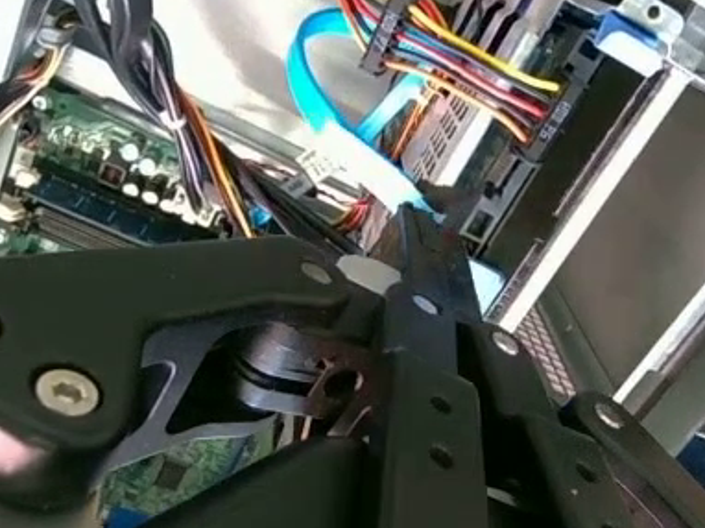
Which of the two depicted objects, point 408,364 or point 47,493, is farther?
point 408,364

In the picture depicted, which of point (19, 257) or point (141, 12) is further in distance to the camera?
point (141, 12)

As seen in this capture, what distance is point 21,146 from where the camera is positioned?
13.21 inches

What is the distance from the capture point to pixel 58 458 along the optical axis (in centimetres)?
6.6

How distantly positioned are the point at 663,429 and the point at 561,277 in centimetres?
12.8

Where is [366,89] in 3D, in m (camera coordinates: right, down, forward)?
(0.007, -0.081, 0.345)

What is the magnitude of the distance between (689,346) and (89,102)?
26.9 cm

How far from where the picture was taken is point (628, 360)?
0.261 m

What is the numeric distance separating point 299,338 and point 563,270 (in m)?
0.250

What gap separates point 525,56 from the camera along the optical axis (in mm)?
197

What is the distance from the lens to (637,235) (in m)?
0.290

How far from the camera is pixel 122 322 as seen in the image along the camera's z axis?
0.274ft

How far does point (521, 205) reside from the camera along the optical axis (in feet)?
0.688

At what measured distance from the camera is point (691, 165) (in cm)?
27.2

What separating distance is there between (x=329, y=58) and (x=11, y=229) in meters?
0.172

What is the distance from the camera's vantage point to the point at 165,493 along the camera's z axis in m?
0.427

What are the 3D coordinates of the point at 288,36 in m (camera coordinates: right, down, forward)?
(-0.029, -0.103, 0.336)

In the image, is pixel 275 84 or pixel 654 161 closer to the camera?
pixel 654 161

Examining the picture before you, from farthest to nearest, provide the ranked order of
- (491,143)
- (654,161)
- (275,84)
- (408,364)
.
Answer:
(275,84), (654,161), (491,143), (408,364)

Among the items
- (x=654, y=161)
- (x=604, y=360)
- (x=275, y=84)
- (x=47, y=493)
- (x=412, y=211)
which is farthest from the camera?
(x=275, y=84)

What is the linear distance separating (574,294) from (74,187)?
0.754 feet

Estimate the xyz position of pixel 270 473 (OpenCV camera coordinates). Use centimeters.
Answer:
(-0.9, 2.3, 7.9)

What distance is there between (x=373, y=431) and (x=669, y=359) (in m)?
0.155
